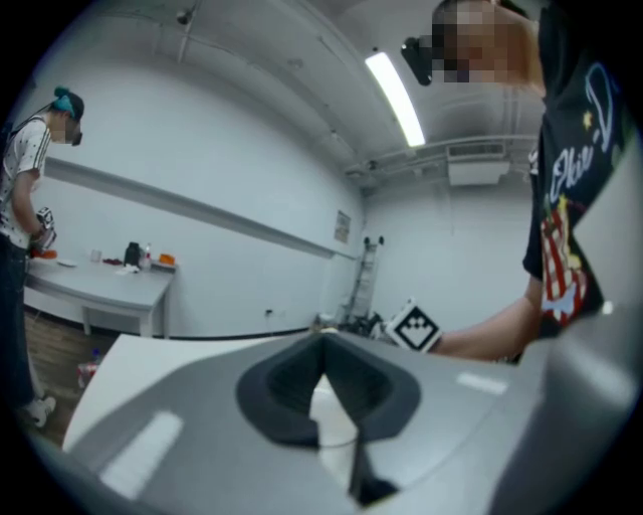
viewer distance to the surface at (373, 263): 2.85 m.
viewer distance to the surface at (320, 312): 2.60 m.
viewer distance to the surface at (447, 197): 2.17 m.
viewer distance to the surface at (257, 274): 1.78 m.
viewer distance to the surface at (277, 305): 2.00 m.
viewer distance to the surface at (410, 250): 2.53 m.
